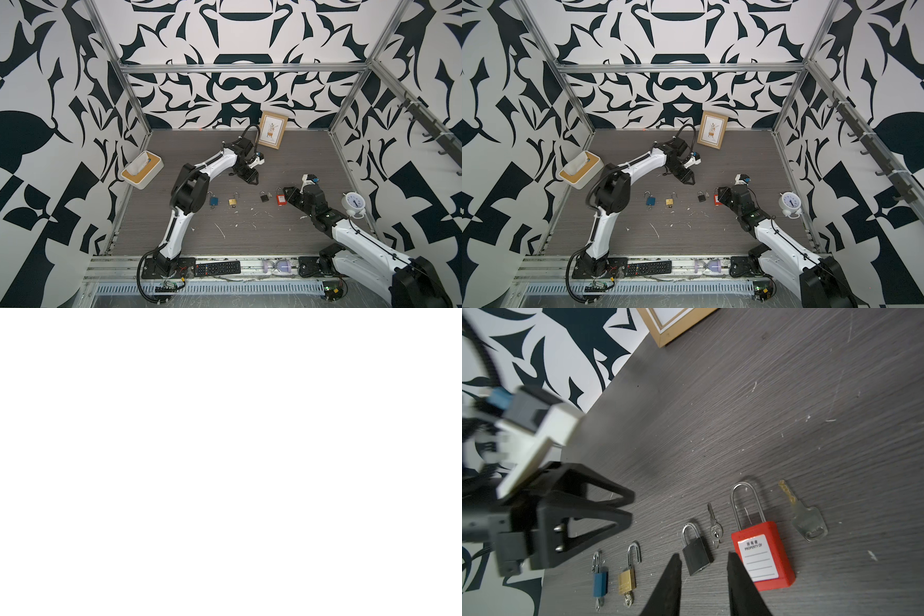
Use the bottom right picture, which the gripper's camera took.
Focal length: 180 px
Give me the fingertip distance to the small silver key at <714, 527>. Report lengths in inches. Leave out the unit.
4.5
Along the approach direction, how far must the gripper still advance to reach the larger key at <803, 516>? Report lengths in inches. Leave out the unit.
2.0
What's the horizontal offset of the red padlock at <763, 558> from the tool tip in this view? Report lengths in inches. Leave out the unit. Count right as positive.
1.9
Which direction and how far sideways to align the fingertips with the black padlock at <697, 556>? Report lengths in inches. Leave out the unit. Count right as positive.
-0.3
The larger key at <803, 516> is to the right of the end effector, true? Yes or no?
Yes.
